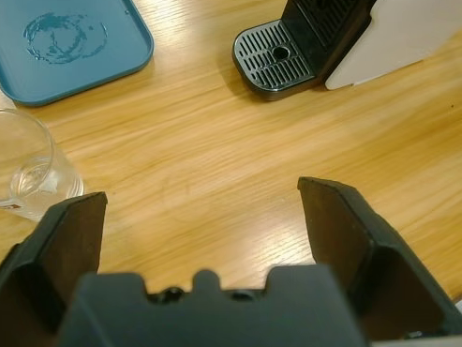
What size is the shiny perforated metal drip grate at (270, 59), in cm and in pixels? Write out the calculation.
True size ≈ 8.1 cm
Opposite edges: (252, 28), (287, 88)
Size in the image = √((287 − 252)² + (88 − 28)²) = 69 px
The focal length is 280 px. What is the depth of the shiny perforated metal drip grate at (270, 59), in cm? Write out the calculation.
Depth = focal length × true size / size in the image = 280 × 8.1 / 69 = 32.9 cm
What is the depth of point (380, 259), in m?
0.07
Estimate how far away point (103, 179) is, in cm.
28.4
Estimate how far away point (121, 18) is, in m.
0.33
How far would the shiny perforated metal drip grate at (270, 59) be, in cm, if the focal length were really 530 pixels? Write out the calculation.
Depth = focal length × true size / size in the image = 530 × 8.1 / 69 = 62.2 cm
